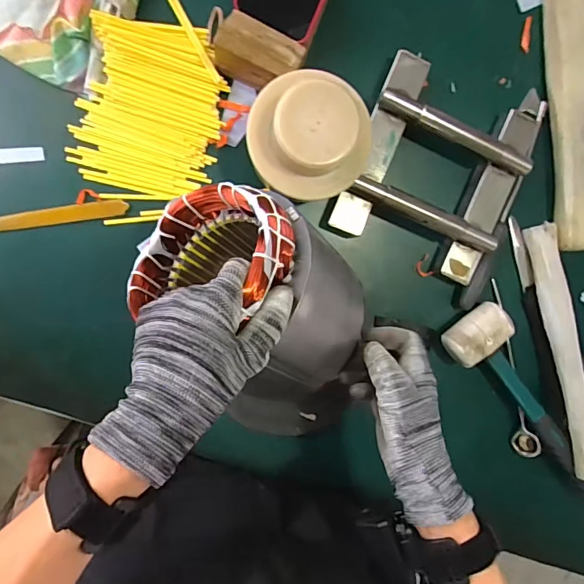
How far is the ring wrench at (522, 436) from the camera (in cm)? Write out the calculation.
Edge pixels: (491, 280), (538, 456)
Real size across the line of sight: about 21.8 cm
Apparent size = sqrt((538 - 491)^2 + (456 - 280)^2) = 182 px
Focal length: about 450 px
Distance = focal length * real size / apparent size = 450 * 21.8 / 182 = 53.9 cm
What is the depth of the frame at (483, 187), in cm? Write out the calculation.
Edge pixels: (544, 102), (460, 308)
Real size across the line of sight: about 24.1 cm
Apparent size = sqrt((544 - 460)^2 + (308 - 102)^2) = 222 px
Distance = focal length * real size / apparent size = 450 * 24.1 / 222 = 48.9 cm
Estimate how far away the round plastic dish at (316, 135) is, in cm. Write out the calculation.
Edge pixels: (308, 68), (308, 201)
Real size across the line of sight: about 11.5 cm
Apparent size = 201 - 68 = 133 px
Distance = focal length * real size / apparent size = 450 * 11.5 / 133 = 38.9 cm
